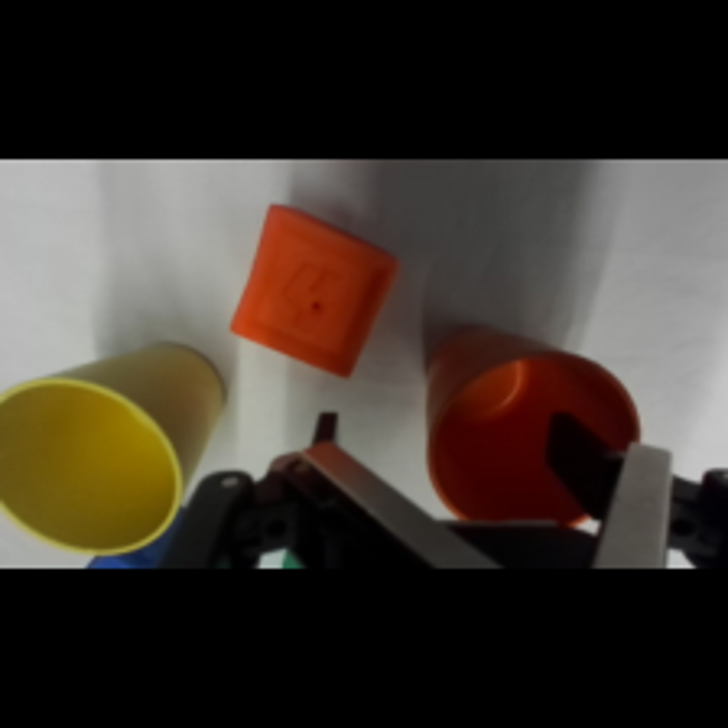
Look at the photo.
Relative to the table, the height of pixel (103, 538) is 7 centimeters.
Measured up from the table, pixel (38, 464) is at 6 centimeters.
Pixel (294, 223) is 5 centimeters above the table.
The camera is 21 centimeters above the table.
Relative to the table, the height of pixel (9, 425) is 7 centimeters.
